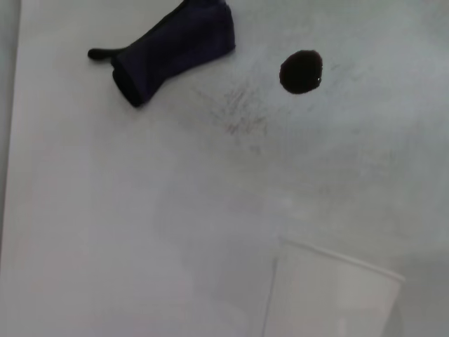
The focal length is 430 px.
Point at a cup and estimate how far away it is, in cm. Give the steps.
Pixel: (330, 295)
Opposite edges: (270, 287), (390, 314)
Size in the image = sqrt((390 - 270)**2 + (314 - 287)**2) = 123 px
Real size ~ 7.3 cm
Depth = focal length * real size / size in the image = 430 * 7.3 / 123 = 25.5 cm
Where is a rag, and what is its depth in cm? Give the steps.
Pixel: (176, 45)
Opposite edges: (113, 79), (232, 16)
Size in the image = sqrt((232 - 113)**2 + (79 - 16)**2) = 135 px
Real size ~ 12.2 cm
Depth = focal length * real size / size in the image = 430 * 12.2 / 135 = 38.9 cm
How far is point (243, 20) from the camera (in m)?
0.388
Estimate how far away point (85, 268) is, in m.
0.351
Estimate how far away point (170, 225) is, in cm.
33.5
